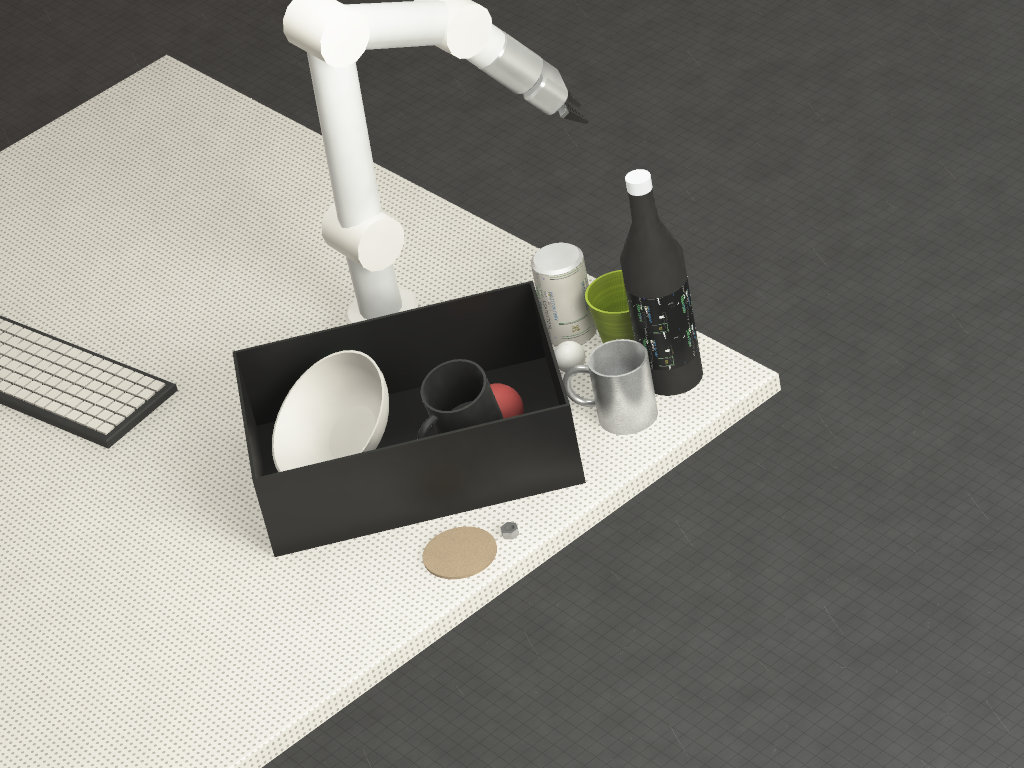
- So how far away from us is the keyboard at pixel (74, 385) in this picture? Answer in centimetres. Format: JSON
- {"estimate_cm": 395}
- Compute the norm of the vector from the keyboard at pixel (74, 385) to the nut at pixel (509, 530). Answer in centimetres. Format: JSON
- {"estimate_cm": 68}
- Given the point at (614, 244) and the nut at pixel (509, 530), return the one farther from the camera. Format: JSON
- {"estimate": "point at (614, 244)"}
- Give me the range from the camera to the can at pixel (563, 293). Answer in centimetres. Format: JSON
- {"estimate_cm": 381}
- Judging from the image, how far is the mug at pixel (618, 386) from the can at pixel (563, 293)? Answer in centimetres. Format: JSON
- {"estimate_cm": 19}
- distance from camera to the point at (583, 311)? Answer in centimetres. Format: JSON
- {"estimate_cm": 384}
